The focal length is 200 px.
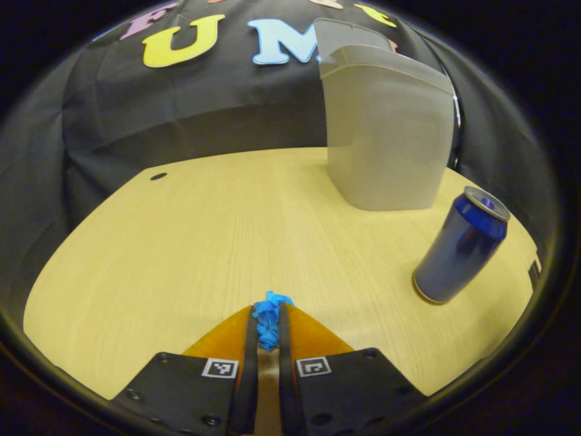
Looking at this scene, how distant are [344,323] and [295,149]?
2.067ft

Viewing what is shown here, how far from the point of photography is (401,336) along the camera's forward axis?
129mm

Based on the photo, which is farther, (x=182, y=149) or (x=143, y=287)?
(x=182, y=149)

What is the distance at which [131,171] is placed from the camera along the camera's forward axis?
2.007ft

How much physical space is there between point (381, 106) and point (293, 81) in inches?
19.97

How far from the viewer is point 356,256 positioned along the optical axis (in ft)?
0.730

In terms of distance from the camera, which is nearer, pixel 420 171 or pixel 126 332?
pixel 126 332

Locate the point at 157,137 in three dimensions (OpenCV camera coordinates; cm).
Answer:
(-49.8, -36.2, 55.5)

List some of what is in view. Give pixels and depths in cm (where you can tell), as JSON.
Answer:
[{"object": "grey bin", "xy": [387, 129], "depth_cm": 21.2}, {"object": "wooden desktop", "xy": [216, 241], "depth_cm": 24.6}, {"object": "blue crumpled paper", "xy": [268, 316], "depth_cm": 11.9}, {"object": "blue pop can", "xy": [460, 245]}]

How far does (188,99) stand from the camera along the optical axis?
0.491 m

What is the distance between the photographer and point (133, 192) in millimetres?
407

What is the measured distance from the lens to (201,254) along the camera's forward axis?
0.226m

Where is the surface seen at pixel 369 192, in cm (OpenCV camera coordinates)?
(12.4, -4.5, 28.2)

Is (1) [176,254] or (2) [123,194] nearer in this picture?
(1) [176,254]

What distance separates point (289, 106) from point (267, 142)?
17.3 centimetres

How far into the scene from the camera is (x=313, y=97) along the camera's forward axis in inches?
22.35

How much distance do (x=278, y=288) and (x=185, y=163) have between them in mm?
627

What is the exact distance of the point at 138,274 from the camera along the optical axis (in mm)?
186
